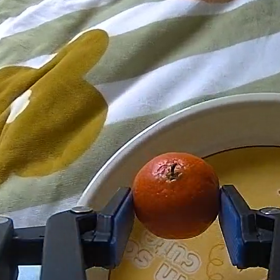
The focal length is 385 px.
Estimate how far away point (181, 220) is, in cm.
13.6
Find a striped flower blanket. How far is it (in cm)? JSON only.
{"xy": [81, 0], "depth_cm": 63.6}
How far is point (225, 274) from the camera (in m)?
0.18
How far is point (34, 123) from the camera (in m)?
0.47
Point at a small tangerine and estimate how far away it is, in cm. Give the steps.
Position in the image: (176, 195)
Edge pixels: (175, 152), (175, 239)
Size in the image = 239 - 152 = 87 px
Actual size: about 3.3 cm
Distance from the camera = focal length * actual size / size in the image = 385 * 3.3 / 87 = 14.6 cm
